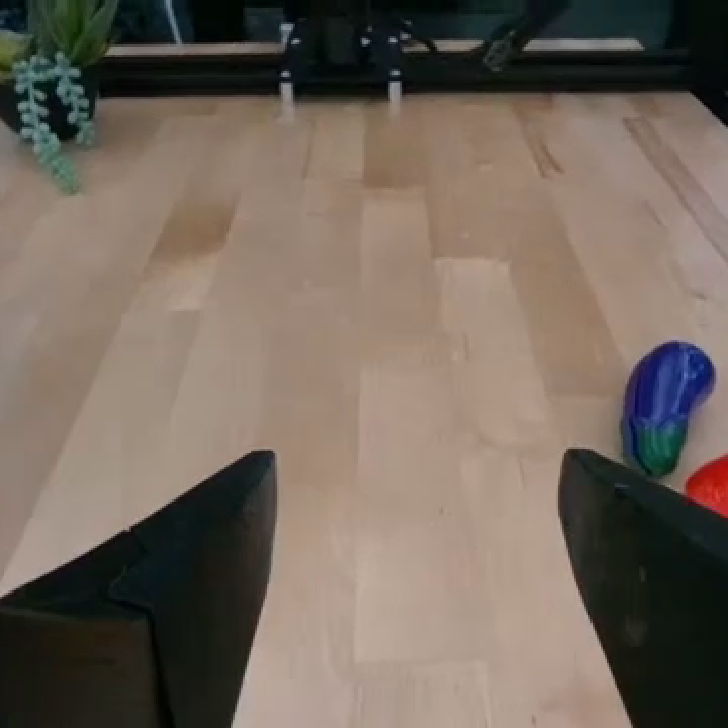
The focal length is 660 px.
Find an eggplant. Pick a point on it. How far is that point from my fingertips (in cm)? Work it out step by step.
Where the fingertips would meet: pixel (414, 485), depth ~ 11.0 cm
Eggplant: pixel (674, 375), depth ~ 29.9 cm
Forward = object depth - fingertip depth = 29.9 - 11.0 = 18.9 cm
Right of the fingertips ~ 13.7 cm
Down from the fingertips ~ -1.7 cm
Distance = sqrt(forward**2 + right**2 + down**2) = sqrt(18.9**2 + 13.7**2 + (-1.7)**2) = 23.4 cm
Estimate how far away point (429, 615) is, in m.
0.245
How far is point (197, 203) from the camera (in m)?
0.490
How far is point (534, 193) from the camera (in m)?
0.494
